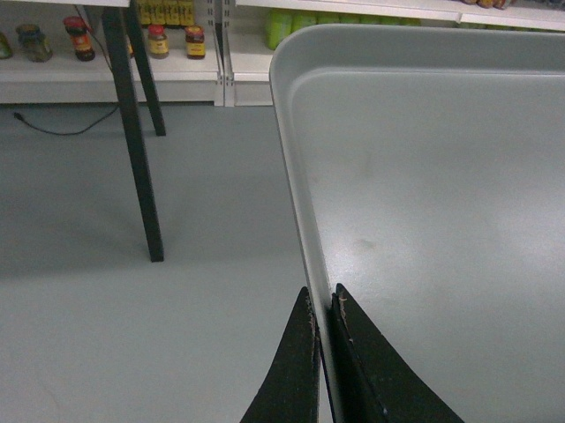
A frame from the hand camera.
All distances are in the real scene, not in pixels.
range pixel (414, 402) to pixel (351, 85):
0.126 meters.
pixel (351, 85) minus pixel (529, 315) depth:
0.040 meters.
pixel (414, 402) or pixel (455, 152) in front:
Pixel (414, 402).
depth reading for pixel (363, 33):
0.140 meters.
pixel (284, 142) z-depth:
0.116 meters.
dist pixel (529, 315) to pixel (363, 33):
0.117 meters.
pixel (501, 277) distance from lens:
0.115 meters.
